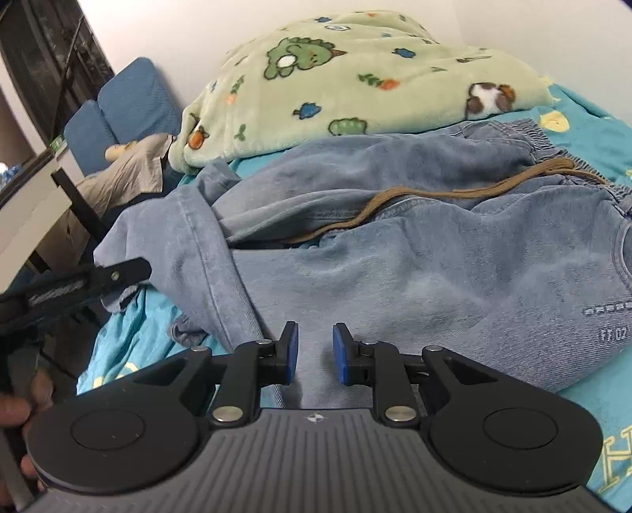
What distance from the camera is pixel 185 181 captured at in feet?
2.268

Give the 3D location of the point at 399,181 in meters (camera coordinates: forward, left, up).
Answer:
(0.309, -0.091, 0.082)

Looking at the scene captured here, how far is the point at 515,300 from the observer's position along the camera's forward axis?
14.2 centimetres

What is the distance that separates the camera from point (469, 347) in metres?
0.136

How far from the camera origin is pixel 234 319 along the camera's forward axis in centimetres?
21.8

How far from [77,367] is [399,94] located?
1.629m

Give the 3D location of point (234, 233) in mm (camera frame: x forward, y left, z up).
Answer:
(305, 86, 24)

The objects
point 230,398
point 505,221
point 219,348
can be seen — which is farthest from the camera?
point 219,348

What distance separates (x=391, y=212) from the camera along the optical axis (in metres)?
0.253

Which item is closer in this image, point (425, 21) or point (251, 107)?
point (251, 107)

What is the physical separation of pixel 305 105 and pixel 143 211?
37.6 cm

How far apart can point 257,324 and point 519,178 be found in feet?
0.945

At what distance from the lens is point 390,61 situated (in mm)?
518

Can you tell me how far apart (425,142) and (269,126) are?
0.367m

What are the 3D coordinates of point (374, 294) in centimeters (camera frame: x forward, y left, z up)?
(18.2, -3.7, -2.4)

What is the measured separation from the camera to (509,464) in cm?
3.4

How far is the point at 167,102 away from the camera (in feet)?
3.310

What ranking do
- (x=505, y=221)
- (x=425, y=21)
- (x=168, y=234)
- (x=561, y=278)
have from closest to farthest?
(x=561, y=278), (x=505, y=221), (x=168, y=234), (x=425, y=21)

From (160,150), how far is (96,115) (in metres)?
0.528

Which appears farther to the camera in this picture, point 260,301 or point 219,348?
point 219,348

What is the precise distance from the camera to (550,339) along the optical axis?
0.115m

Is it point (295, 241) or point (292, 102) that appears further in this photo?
point (292, 102)

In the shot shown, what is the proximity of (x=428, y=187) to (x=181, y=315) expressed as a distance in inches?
11.88
